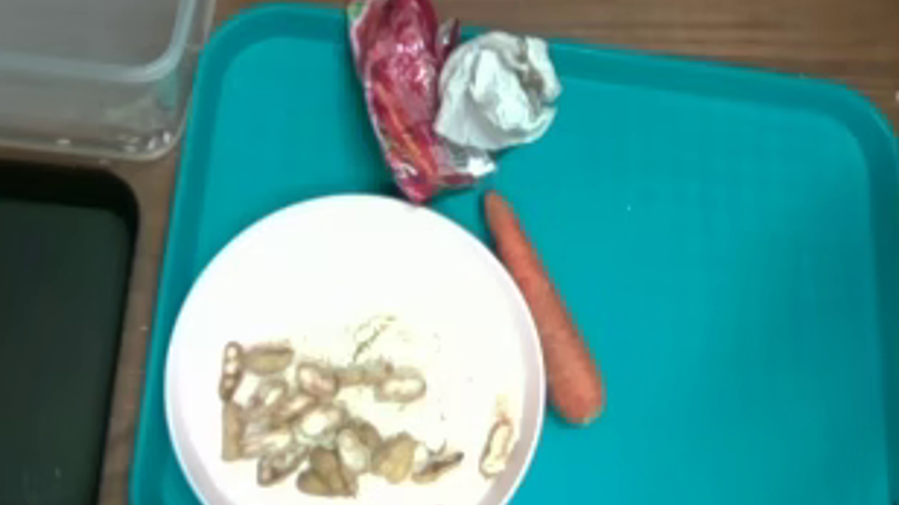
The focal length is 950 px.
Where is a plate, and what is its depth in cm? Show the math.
Location: (351, 267)
Endpoints: (167, 388), (544, 388)
Span in pixels = 544 - 167 = 377 px
Physical span: about 18.6 cm
Depth = focal length * physical span / span in pixels = 950 * 18.6 / 377 = 46.9 cm
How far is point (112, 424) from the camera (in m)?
0.462
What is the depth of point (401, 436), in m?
0.461
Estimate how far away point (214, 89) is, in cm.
51.5
